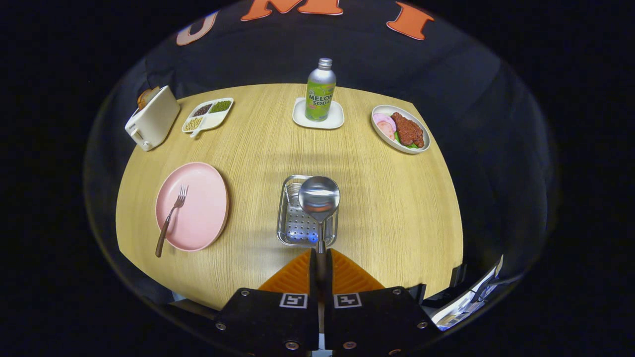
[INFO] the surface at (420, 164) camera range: 14.7 in
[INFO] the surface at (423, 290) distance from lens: 8.6 in
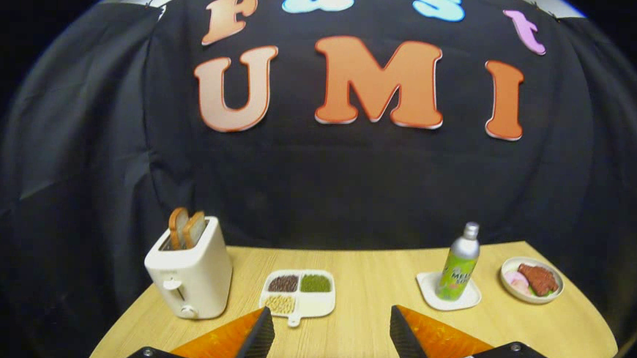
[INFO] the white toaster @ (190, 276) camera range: 12.7 in
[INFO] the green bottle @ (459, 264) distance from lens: 14.1 in
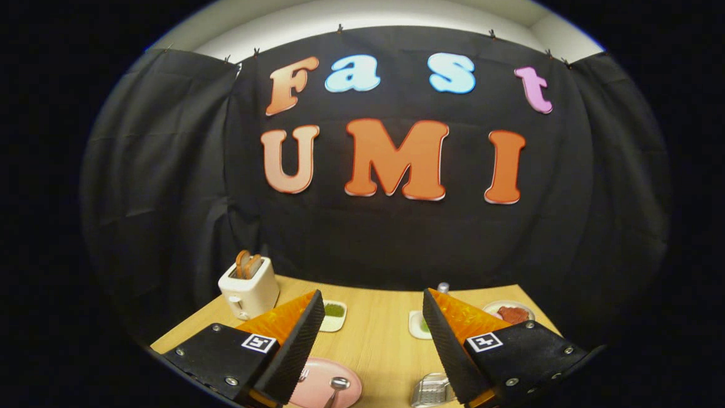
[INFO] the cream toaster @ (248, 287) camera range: 16.5 in
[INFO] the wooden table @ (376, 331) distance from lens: 18.2 in
